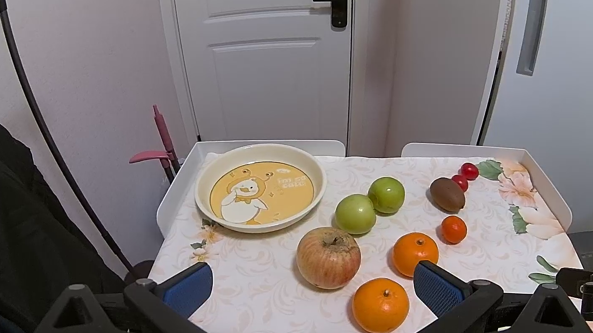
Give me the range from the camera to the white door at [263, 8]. 113.4 cm
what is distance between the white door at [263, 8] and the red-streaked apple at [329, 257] 119.0 cm
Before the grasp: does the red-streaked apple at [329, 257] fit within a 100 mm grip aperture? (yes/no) yes
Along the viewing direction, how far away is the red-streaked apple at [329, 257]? 32.4 cm
